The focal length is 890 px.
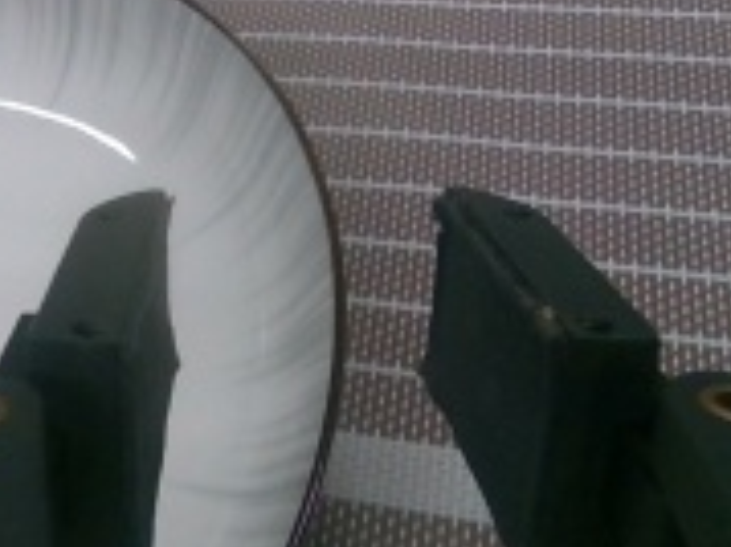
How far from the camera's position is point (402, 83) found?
0.195 metres

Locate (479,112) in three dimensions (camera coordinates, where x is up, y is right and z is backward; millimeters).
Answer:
(34, 23, -191)

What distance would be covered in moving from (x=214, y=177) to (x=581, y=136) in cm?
7.6

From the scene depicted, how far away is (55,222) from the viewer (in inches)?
6.86

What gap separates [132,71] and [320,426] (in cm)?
8.8

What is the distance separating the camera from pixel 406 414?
0.160 m

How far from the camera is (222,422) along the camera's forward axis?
15.3 cm

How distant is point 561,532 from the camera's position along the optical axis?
0.274 feet

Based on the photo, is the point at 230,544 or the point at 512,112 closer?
the point at 230,544

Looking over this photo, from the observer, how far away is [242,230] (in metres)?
0.158

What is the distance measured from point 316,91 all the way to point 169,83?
0.037m

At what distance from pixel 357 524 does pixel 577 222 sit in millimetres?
71

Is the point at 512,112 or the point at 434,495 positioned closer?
the point at 434,495

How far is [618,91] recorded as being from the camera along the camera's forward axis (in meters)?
0.193

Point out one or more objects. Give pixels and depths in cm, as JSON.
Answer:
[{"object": "mat", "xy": [708, 55], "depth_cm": 19.7}]

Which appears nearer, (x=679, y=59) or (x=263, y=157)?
(x=263, y=157)

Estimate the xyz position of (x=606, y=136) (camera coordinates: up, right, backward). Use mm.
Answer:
(28, 48, -187)

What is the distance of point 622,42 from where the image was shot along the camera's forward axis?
0.199m
